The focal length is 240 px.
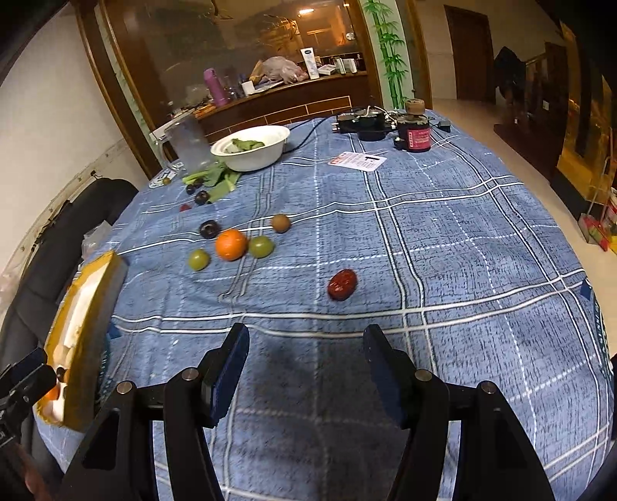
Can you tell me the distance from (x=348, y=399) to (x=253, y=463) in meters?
0.082

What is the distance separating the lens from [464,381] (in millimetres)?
121

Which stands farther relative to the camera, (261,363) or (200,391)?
(261,363)

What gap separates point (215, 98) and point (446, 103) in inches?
145.28

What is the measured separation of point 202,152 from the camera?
1.497 ft

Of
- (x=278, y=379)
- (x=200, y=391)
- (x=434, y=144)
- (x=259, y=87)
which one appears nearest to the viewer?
(x=200, y=391)

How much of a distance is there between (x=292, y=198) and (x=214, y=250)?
12.3 cm

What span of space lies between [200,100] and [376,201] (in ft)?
4.591

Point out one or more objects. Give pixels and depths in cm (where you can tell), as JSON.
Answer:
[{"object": "red fruit", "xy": [341, 284], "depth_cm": 18.5}, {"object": "clear jug", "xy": [187, 145]}, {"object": "dark plum", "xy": [209, 228], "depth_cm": 29.8}, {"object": "dark red jar", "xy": [415, 135], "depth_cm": 30.9}, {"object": "white bowl", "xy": [253, 148]}, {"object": "paper card", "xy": [358, 160], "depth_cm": 34.6}]

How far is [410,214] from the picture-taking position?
23.8 centimetres

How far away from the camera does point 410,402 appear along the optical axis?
6.2 cm

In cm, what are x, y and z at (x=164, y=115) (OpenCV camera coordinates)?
(-86.2, -92.8, 105.2)

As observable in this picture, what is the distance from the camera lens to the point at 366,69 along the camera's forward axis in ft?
2.430

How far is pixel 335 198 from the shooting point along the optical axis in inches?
11.30

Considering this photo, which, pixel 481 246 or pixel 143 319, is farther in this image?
pixel 143 319

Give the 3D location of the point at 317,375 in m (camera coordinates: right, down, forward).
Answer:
(0.009, 0.078, 0.156)

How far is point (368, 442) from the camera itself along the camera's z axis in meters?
0.114

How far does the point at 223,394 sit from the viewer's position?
7.1cm
